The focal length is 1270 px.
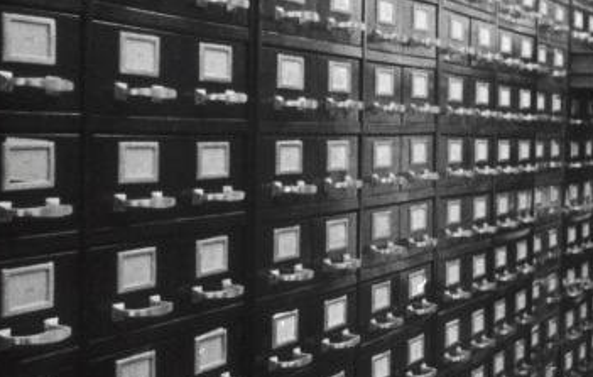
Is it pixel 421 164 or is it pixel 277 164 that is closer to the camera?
pixel 277 164

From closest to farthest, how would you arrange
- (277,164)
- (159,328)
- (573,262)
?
1. (159,328)
2. (277,164)
3. (573,262)

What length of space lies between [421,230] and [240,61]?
3.38 ft

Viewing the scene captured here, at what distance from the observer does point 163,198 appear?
1863mm

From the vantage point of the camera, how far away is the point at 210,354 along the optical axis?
2.07 metres

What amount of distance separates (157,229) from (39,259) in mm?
301

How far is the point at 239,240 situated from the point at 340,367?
55 cm

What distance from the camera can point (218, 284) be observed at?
6.86ft

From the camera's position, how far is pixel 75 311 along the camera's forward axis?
1.69 metres

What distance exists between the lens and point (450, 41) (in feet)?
10.5

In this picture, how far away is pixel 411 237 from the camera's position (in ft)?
9.70

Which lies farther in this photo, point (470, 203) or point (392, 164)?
point (470, 203)

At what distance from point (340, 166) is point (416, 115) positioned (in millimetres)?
467

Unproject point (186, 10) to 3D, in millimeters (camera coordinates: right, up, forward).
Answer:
(-168, 271, 1933)

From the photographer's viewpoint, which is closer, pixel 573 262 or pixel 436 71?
pixel 436 71

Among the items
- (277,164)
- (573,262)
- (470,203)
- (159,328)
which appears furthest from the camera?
(573,262)

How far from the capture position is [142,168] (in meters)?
1.83

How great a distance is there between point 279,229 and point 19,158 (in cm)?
81

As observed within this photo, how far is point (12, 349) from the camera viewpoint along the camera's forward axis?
1560 millimetres

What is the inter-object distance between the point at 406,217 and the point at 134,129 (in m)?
1.23

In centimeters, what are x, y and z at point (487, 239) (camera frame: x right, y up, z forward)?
(52, -14, 350)

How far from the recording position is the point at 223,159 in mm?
2079

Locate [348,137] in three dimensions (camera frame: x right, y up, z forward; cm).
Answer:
(11, 10, 260)
